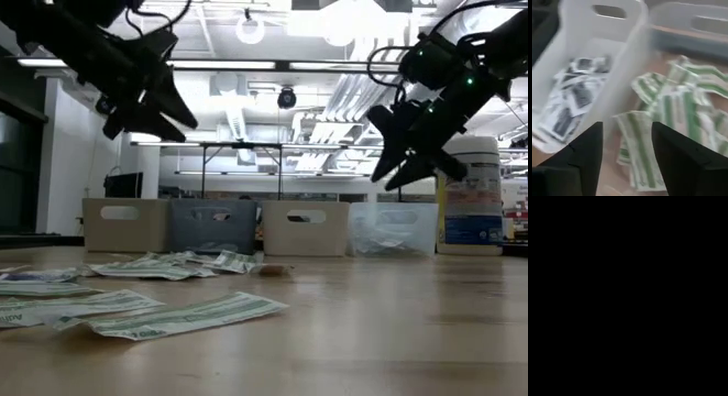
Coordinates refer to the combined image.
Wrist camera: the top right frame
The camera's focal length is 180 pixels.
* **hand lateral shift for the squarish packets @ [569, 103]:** left 7 cm
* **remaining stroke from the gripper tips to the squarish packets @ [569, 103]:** 12 cm
